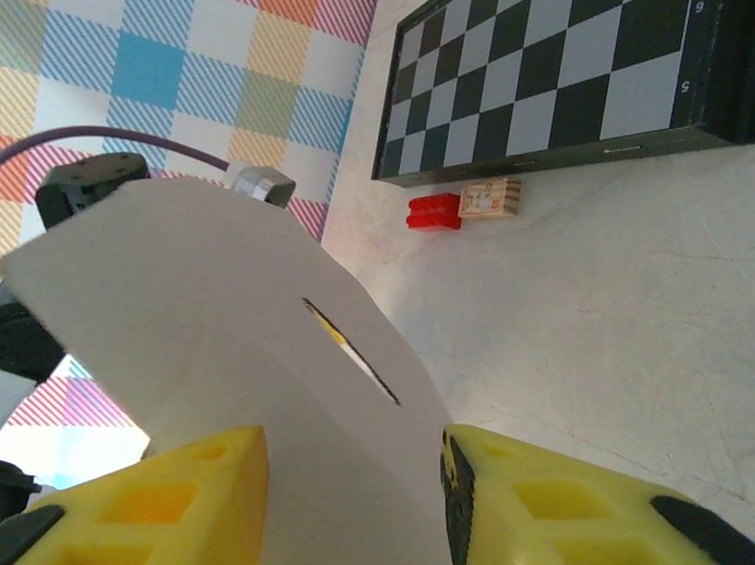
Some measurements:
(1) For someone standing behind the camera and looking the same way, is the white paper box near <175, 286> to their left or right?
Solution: left
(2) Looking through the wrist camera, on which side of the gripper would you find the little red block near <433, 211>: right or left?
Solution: right
